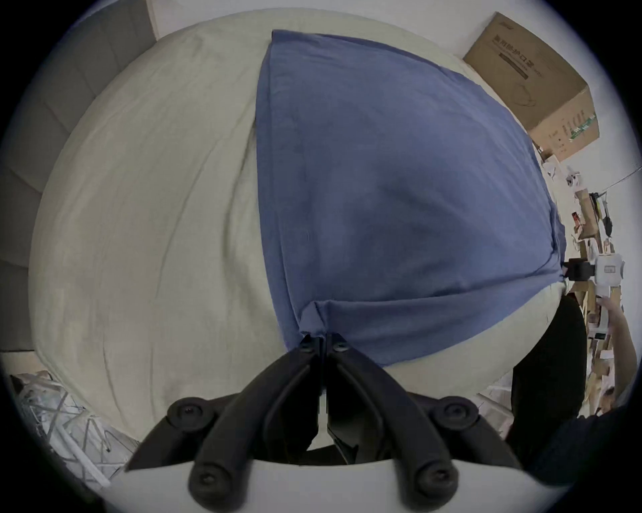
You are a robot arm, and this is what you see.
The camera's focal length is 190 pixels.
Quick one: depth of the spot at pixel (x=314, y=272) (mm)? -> Around 122 millimetres
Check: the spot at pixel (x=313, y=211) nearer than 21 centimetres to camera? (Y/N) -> Y
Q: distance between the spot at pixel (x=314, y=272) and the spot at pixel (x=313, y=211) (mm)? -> Around 41 millimetres
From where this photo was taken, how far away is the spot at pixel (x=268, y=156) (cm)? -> Around 12.7 centimetres
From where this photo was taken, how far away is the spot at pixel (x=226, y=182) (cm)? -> Around 10.8 centimetres
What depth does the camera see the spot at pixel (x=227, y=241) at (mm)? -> Around 108 millimetres
